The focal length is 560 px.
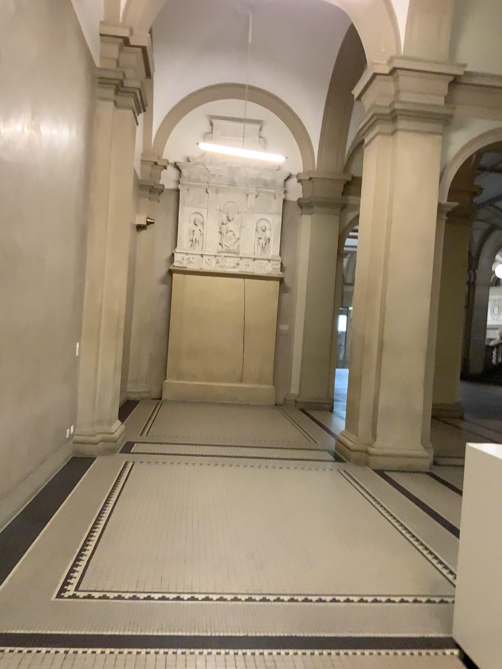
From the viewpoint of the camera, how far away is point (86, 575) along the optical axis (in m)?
3.22

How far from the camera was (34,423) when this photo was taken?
4414 millimetres

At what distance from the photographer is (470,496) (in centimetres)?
267

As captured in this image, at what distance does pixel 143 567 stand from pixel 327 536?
4.60 feet

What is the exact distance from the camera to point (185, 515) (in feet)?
14.3

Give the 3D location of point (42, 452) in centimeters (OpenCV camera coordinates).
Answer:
(-178, 101, 472)

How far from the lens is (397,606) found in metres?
3.11

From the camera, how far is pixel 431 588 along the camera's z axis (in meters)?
3.37

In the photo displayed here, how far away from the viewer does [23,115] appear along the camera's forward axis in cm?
371

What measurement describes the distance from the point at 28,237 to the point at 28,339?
2.46 ft

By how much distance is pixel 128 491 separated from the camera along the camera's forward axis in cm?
478

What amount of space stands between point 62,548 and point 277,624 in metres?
1.51

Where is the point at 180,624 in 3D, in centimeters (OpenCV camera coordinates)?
(-36, 145, 277)

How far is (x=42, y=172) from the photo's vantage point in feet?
13.5

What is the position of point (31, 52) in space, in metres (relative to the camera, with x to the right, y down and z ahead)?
(-1.53, -1.95, 3.88)

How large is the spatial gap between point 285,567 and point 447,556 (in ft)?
3.95
